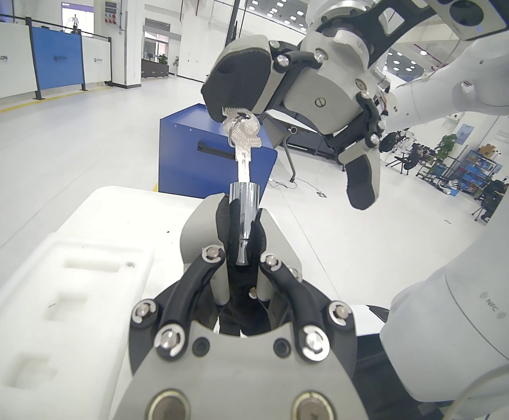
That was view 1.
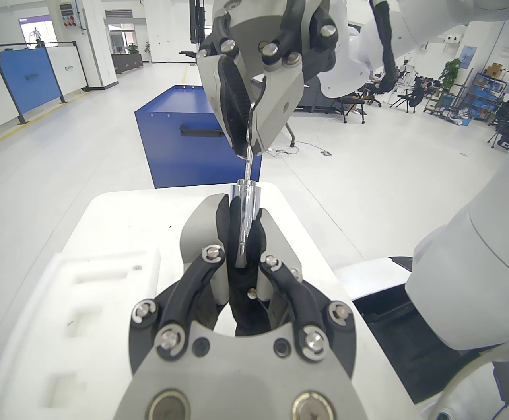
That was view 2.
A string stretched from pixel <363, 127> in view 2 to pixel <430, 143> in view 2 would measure 47.6 inches.
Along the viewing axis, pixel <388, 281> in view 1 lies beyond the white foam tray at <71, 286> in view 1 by 50.5 inches.
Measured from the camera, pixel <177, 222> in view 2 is 20.3 inches away.
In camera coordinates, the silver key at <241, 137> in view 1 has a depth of 5.3 inches.
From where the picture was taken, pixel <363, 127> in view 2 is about 144.5 inches away.
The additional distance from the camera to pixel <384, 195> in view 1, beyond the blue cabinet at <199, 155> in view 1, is 111.6 inches.
